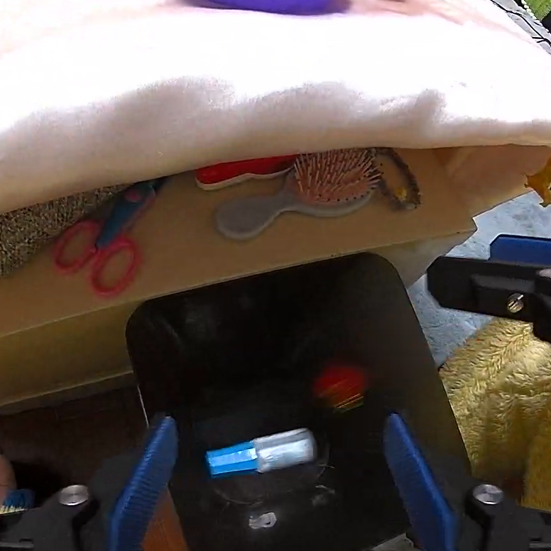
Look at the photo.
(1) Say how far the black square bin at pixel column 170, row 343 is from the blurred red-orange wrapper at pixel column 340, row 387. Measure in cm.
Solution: 11 cm
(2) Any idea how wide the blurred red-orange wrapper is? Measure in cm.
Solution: 3 cm
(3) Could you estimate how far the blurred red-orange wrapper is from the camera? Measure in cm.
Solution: 24 cm
